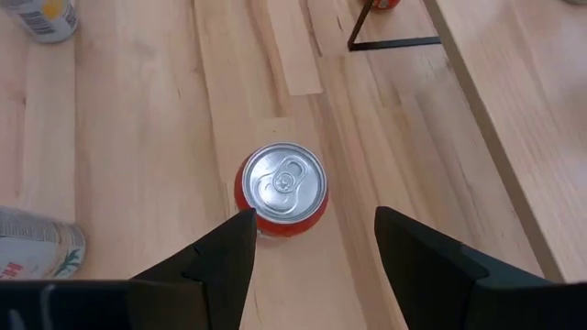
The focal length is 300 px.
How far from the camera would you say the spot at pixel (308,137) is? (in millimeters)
About 338 millimeters

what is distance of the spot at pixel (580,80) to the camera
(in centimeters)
About 22.2 centimeters

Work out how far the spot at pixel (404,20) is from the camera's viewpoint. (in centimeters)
About 41.9 centimeters

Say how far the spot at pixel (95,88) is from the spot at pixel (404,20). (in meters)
About 0.404 meters

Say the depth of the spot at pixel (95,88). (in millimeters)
About 323 millimeters

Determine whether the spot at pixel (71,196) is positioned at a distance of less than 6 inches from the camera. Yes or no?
No

